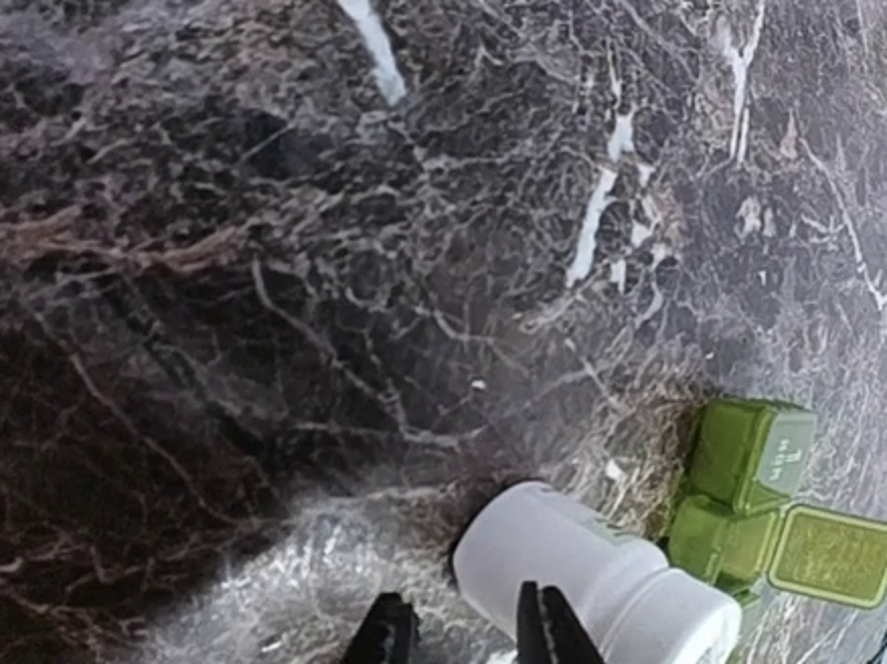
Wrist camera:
Give the two-axis move, ignoring depth, that centers the gripper on the white bottle at (663, 630). I need it in centimetres.
Right: 3.0 cm, down: 0.4 cm.
